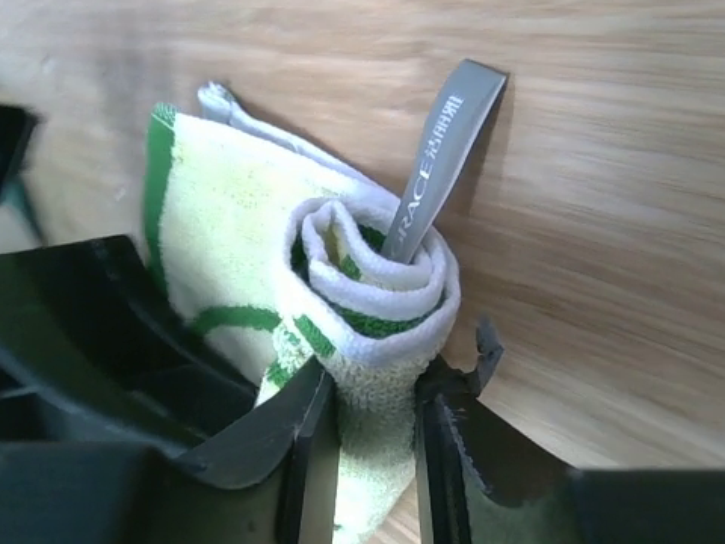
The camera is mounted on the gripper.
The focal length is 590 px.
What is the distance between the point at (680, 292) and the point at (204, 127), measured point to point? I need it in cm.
14.9 centimeters
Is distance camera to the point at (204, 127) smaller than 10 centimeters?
No
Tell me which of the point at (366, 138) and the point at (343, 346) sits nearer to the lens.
The point at (343, 346)
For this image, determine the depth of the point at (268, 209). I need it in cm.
18.3 centimeters
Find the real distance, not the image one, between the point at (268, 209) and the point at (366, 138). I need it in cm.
4.3 centimeters
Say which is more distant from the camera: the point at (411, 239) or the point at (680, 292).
The point at (411, 239)
